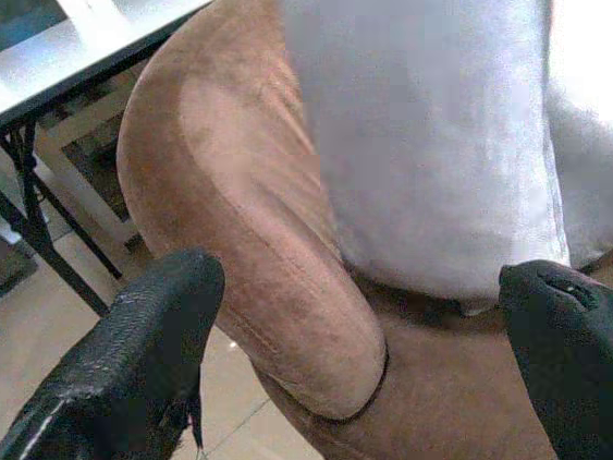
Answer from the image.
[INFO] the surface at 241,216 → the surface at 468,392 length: 30 cm
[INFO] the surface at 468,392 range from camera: 47 cm
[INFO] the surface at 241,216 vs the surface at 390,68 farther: the surface at 241,216
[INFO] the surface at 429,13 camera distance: 32 cm
